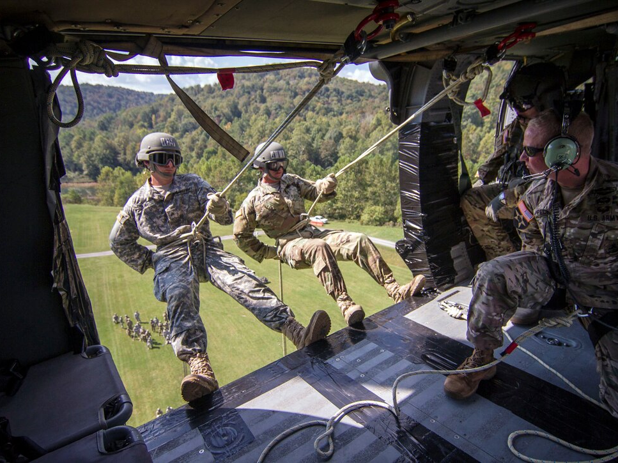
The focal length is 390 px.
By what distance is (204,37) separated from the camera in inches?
84.0

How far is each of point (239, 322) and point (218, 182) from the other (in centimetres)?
1171

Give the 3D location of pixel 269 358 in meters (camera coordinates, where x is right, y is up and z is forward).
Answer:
(-1.74, -5.65, 17.27)

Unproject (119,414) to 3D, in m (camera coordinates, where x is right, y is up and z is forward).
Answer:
(-0.72, -0.70, 1.50)

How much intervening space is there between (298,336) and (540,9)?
229 cm

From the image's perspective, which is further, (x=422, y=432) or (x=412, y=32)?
(x=412, y=32)

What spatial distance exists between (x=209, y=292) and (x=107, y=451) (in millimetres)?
25506

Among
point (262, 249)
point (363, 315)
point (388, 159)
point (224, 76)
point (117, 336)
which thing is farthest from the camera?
point (388, 159)

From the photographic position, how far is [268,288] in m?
2.90

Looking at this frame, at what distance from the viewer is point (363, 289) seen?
23.4 meters

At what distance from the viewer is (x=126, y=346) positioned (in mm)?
20325

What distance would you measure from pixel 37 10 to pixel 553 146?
7.07 feet

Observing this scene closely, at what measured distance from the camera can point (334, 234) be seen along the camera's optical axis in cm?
344

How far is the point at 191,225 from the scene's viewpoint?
10.4 ft

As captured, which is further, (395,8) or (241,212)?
(241,212)

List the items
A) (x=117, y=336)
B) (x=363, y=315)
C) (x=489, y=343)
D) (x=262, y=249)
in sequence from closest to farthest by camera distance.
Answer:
(x=489, y=343) < (x=363, y=315) < (x=262, y=249) < (x=117, y=336)

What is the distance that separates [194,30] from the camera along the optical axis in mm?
1928

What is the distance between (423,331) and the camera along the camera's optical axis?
105 inches

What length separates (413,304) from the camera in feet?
10.1

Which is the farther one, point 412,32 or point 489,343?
point 412,32

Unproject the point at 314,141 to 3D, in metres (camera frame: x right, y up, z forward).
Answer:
(0.49, 7.37, 31.61)

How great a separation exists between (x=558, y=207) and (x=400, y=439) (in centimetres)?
140

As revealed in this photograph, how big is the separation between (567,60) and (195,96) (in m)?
58.0
